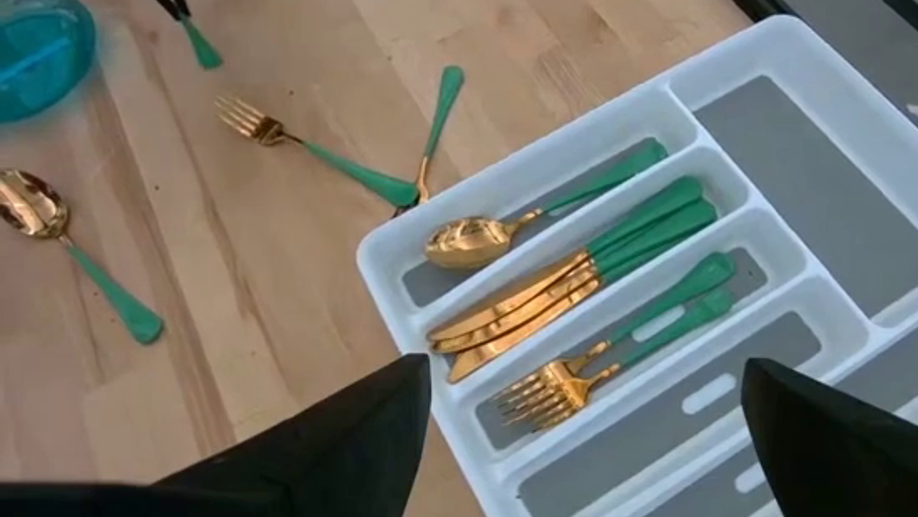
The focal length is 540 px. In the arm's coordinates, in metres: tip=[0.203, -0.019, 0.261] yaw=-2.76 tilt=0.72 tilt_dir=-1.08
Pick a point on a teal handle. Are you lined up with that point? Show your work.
Teal handle: pixel (142, 322)
Going straight down, the gripper lands at: (592, 449)
Offset right in the image ~ -0.338 m
Offset up in the image ~ 0.092 m
Image right, in the arm's axes = (cos(yaw), sin(yaw)) = (cos(-2.76), sin(-2.76)) = (-0.928, -0.372)
Image up, in the arm's axes = (-sin(yaw), cos(yaw)) = (0.372, -0.928)
Move = offset right * image right + offset up * image up = -0.338 * (-0.928, -0.372) + 0.092 * (0.372, -0.928) = (0.348, 0.040) m
Goal = tip + move = (0.203, -0.019) + (0.348, 0.040) = (0.551, 0.021) m
Distance to move = sqrt(0.348**2 + 0.040**2) = 0.350 m
Lined up (within 0.02 m)? 0.350 >= 0.02, so no
